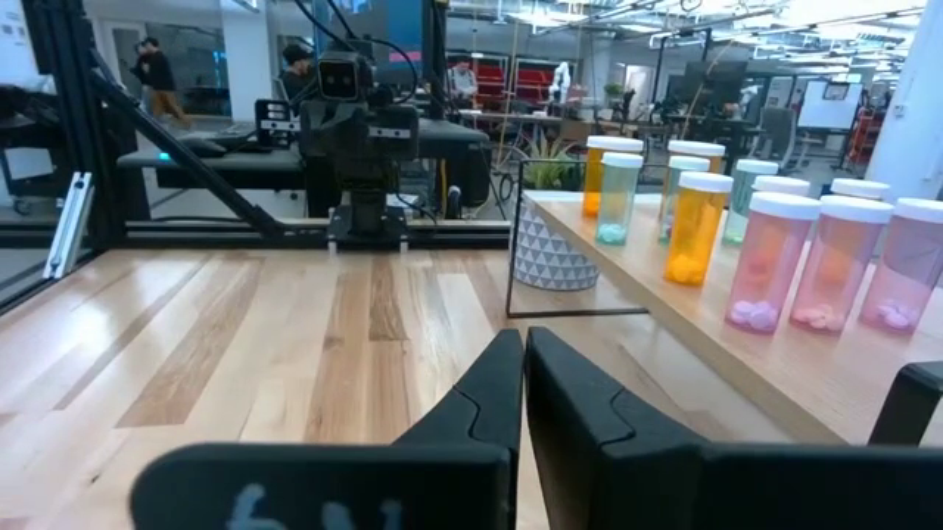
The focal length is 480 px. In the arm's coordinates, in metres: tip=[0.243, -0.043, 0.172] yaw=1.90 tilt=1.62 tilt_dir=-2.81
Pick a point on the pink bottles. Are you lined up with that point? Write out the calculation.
Pink bottles: at (833, 265)
Spot straight below the gripper: below the picture
Gap right in the picture ≈ 0.150 m
Gap up in the picture ≈ 0.105 m
Picture right, in the arm's axes = (cos(yaw), sin(yaw)) = (cos(1.90), sin(1.90)) = (-0.323, 0.946)
Picture up, in the arm's axes = (-sin(yaw), cos(yaw)) = (-0.946, -0.323)
Move = gap right × picture right + gap up × picture up = 0.150 × (-0.323, 0.946) + 0.105 × (-0.946, -0.323) = (-0.148, 0.108) m
Target = tip + move = (0.243, -0.043) + (-0.148, 0.108) = (0.095, 0.065) m
Distance to move = √((-0.148)² + 0.108²) = 0.183 m
Lined up (within 0.02 m)? 0.183 ≥ 0.02, so no
